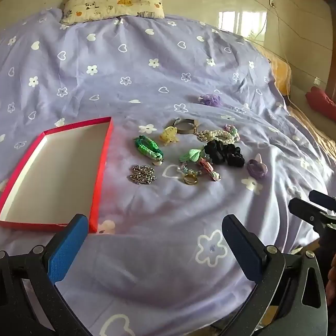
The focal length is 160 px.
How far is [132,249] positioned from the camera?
14.2cm

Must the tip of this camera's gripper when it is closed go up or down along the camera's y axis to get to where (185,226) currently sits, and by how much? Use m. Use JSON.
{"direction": "down", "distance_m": 0.030}

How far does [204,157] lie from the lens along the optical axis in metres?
0.29

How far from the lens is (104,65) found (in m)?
0.48

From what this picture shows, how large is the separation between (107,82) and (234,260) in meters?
0.62

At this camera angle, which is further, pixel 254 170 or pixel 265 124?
pixel 265 124

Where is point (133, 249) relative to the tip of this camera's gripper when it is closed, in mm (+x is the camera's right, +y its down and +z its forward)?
(-23, 45, 12)

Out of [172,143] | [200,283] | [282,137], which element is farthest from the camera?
[282,137]

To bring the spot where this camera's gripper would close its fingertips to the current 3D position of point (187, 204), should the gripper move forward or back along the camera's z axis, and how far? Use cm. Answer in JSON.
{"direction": "forward", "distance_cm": 7.9}

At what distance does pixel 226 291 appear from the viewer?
0.444 feet

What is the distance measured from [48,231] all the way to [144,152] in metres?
0.21

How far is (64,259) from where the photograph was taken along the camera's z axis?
0.06 meters

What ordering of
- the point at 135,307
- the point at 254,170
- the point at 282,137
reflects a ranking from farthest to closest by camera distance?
the point at 282,137, the point at 254,170, the point at 135,307

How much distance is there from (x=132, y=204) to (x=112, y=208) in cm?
3.0

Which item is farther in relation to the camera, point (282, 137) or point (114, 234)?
point (282, 137)

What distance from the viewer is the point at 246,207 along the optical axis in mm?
208

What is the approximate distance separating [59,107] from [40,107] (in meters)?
0.08

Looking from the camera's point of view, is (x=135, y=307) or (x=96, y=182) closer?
(x=135, y=307)

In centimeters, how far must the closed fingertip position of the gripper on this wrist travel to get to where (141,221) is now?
7.0

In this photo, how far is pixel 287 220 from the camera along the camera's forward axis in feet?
0.65

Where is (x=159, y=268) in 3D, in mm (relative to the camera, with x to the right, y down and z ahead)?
(-7, 97, 134)

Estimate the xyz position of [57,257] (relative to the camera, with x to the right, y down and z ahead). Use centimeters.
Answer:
(-5.3, 4.4, 5.4)

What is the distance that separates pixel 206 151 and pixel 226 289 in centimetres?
22.6

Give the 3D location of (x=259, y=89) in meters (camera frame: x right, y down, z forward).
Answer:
(0.474, -0.395, 0.639)

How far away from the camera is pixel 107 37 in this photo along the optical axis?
438 millimetres

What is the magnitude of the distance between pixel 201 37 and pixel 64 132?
2.309 feet

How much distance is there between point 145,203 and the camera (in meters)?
0.21
